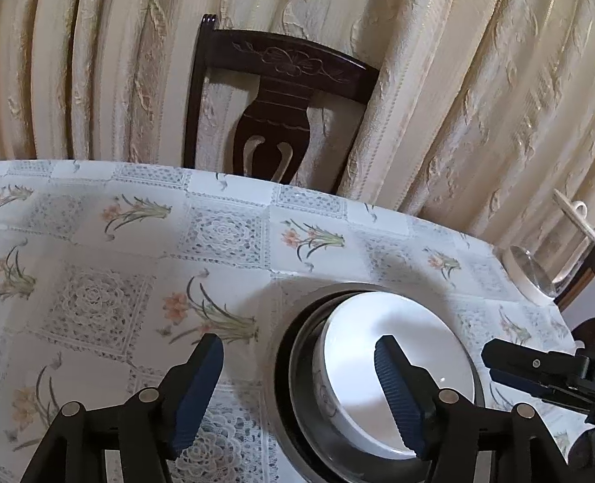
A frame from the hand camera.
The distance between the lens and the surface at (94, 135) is 0.491 metres.
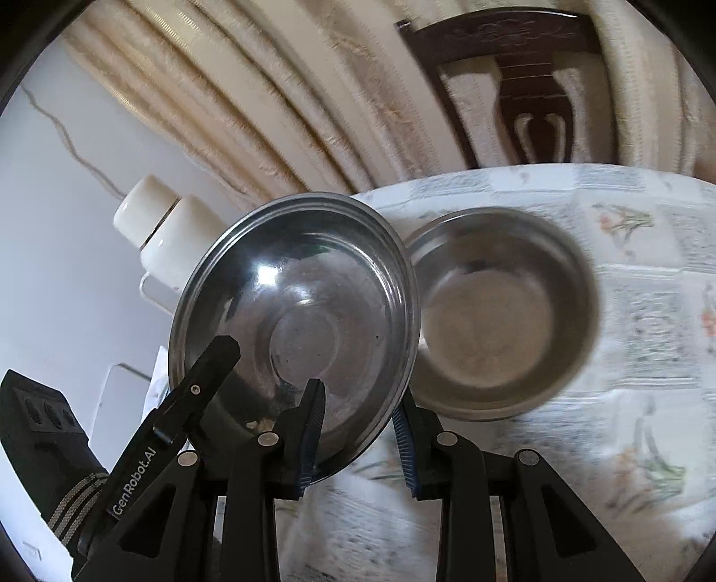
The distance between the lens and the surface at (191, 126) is 0.586 metres.
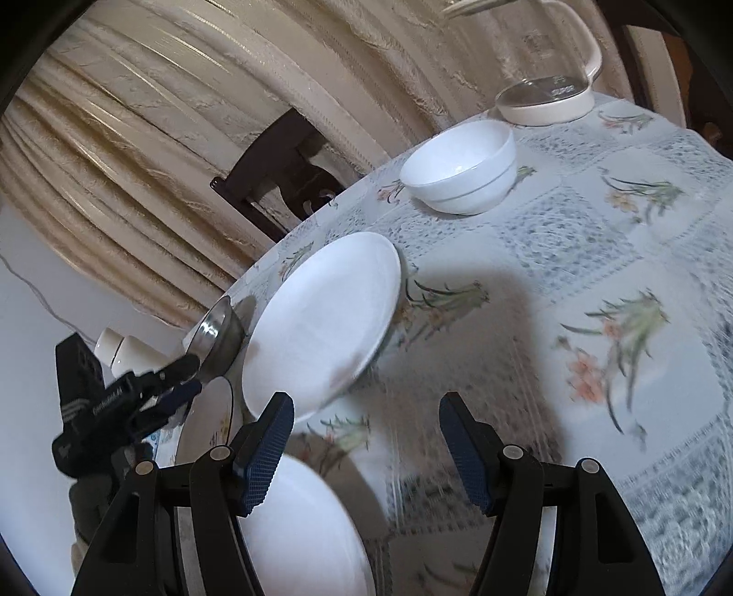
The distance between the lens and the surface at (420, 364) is 0.183 metres.
